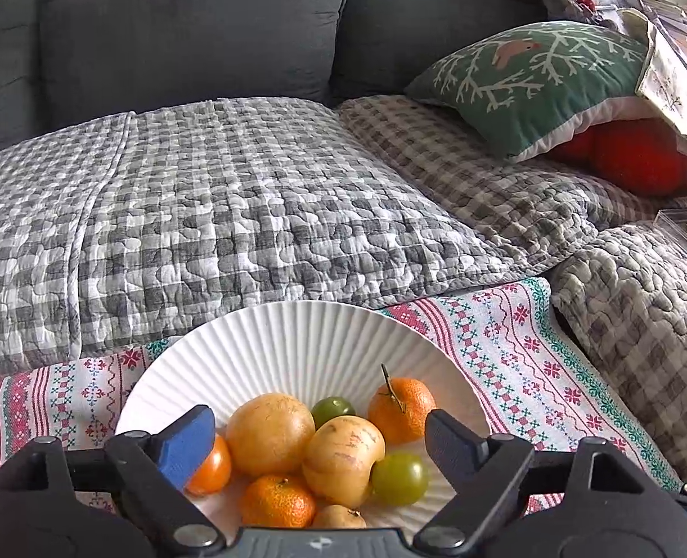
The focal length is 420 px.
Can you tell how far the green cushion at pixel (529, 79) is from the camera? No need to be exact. 43 centimetres
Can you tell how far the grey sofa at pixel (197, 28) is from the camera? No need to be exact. 61 centimetres
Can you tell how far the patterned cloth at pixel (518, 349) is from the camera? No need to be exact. 32 centimetres
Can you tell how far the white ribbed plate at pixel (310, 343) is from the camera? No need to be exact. 28 centimetres
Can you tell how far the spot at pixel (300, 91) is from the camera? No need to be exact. 72 centimetres
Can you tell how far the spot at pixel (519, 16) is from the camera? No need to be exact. 75 centimetres
